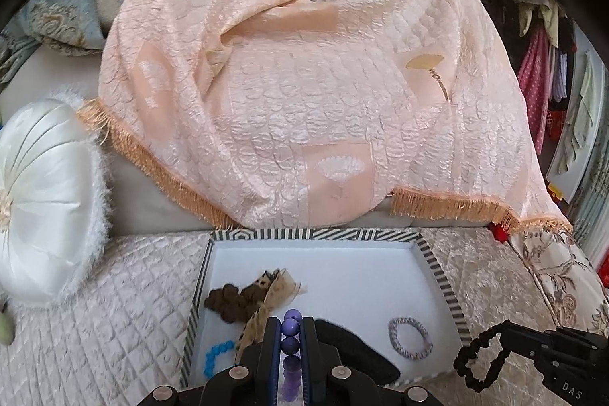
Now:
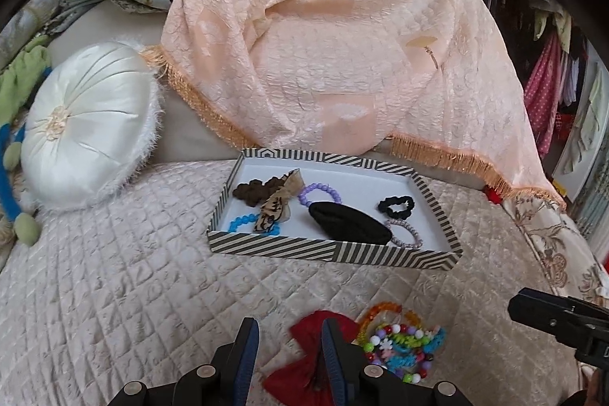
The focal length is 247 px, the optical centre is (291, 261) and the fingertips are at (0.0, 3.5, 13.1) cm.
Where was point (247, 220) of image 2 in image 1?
[224, 348]
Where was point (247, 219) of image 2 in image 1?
[225, 346]
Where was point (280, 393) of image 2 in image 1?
out of view
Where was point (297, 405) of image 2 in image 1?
out of view
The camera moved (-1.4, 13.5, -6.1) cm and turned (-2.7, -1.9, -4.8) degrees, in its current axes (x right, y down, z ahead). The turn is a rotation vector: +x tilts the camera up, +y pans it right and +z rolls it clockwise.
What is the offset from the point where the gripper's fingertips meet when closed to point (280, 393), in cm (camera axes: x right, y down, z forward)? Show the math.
Same point in image 1: out of view, so can't triangulate
Depth by eye: about 17.9 cm
Right of the camera: about -0.9 cm
Down from the camera: about 10.7 cm
Offset = (right, down, depth) - fingertips = (-0.9, 10.7, 17.9) - (0.0, 3.5, 13.1) = (-0.9, 7.2, 4.8) cm
If I closed now, would that point be between the fingertips? no
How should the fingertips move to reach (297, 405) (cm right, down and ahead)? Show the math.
Same point in image 1: out of view, so can't triangulate
Depth by eye: about 17.2 cm
Right of the camera: about 0.5 cm
Down from the camera: about 11.5 cm
Offset = (right, down, depth) - fingertips = (0.5, 11.5, 17.2) - (0.0, 3.5, 13.1) = (0.5, 8.0, 4.1) cm
If I closed now, would that point be between the fingertips? no
